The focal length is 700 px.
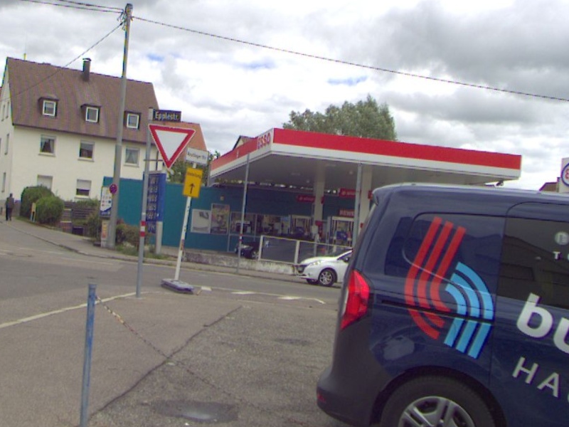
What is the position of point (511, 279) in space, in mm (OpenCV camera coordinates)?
(1285, 367, 4239)

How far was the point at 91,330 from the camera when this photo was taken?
25.4 ft

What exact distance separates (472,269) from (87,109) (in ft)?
173

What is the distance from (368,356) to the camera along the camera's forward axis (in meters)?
4.35

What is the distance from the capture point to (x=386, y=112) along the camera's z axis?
56.4 meters

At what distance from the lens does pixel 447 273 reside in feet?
14.3

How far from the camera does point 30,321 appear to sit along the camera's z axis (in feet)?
26.6

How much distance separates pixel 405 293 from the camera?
14.3 feet

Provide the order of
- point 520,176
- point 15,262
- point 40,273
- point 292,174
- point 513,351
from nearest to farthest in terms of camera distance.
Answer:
point 513,351
point 40,273
point 15,262
point 520,176
point 292,174

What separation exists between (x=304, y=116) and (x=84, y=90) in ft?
58.9

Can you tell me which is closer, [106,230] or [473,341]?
[473,341]

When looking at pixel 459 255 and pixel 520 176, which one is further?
pixel 520 176

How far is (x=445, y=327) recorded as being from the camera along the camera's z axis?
14.1ft

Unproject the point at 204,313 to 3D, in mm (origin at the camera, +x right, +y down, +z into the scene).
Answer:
(-1202, 1432, 10326)

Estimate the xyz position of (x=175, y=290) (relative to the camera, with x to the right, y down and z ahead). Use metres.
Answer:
(-2.44, 1.64, 15.36)

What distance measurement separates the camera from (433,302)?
4.33 meters

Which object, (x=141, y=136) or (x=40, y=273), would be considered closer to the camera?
(x=40, y=273)

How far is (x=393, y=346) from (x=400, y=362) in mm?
96

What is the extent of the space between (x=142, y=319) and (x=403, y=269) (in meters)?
5.32

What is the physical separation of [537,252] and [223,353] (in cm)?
402

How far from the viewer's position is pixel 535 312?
4197 millimetres

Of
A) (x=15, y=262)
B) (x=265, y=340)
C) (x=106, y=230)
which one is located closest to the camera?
(x=265, y=340)

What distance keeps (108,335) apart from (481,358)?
174 inches
